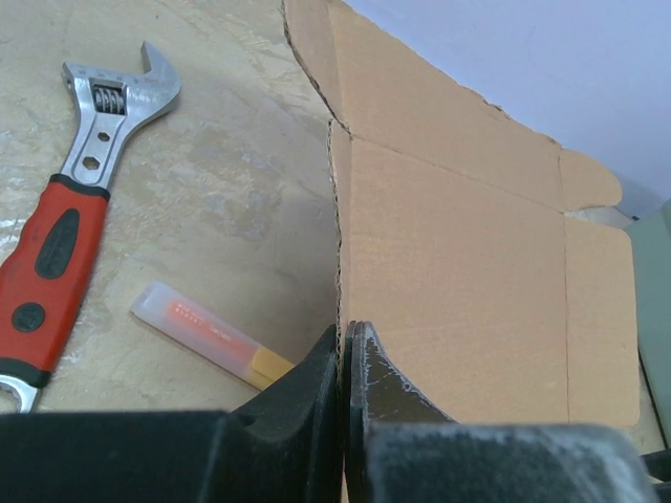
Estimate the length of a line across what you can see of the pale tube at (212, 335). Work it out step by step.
Actual size ~ 2.3 cm
Endpoints: (200, 355), (222, 320)
Apparent size = sqrt((222 - 200)**2 + (355 - 320)**2) = 41 px
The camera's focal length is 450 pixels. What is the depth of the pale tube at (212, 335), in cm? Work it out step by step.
Distance = focal length * actual size / apparent size = 450 * 2.3 / 41 = 25.2 cm
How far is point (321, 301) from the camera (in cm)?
33.1
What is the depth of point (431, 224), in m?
0.208
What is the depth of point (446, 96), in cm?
23.1
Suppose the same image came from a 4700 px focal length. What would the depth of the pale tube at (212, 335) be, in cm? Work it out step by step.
Distance = focal length * actual size / apparent size = 4700 * 2.3 / 41 = 263.7 cm
